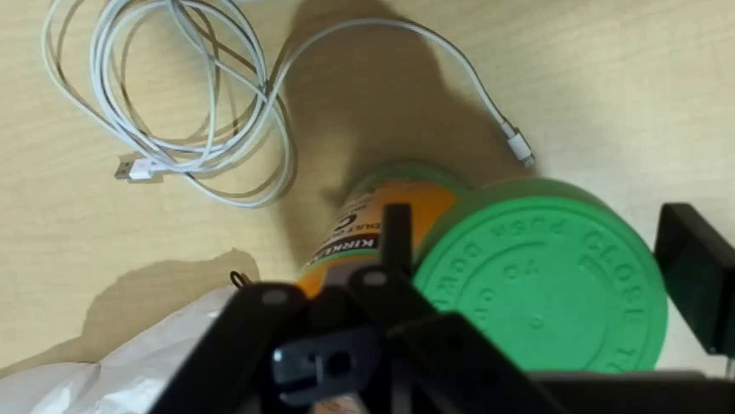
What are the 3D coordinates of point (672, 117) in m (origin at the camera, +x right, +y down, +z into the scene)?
(0.177, -0.052, 0.346)

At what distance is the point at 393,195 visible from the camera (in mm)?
333

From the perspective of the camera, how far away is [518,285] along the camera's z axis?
0.15m

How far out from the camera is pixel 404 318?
10.8cm

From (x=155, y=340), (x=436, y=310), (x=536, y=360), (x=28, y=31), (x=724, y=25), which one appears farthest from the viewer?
(x=155, y=340)

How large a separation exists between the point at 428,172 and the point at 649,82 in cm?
13.8

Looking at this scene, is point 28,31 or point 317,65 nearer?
point 317,65

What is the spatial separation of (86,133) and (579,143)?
31.5 centimetres

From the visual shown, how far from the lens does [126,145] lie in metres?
0.42

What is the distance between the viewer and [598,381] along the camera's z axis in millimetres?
94

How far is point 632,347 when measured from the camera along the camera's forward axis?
153 mm

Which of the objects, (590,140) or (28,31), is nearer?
(590,140)

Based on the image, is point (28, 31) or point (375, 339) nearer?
point (375, 339)

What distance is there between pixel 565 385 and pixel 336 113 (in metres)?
0.31

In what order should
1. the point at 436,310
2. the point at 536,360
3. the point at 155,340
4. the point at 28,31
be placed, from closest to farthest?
1. the point at 436,310
2. the point at 536,360
3. the point at 28,31
4. the point at 155,340

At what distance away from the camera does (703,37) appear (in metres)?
0.33

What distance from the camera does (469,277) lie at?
0.502 ft

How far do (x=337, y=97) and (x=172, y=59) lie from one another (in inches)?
4.13

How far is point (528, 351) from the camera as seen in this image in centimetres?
15.6

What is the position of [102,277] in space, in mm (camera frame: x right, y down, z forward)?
(-188, 50, 468)

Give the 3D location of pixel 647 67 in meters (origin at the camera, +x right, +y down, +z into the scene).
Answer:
(0.159, -0.079, 0.338)

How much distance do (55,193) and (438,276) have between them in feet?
1.22

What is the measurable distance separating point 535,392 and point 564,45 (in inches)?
11.73
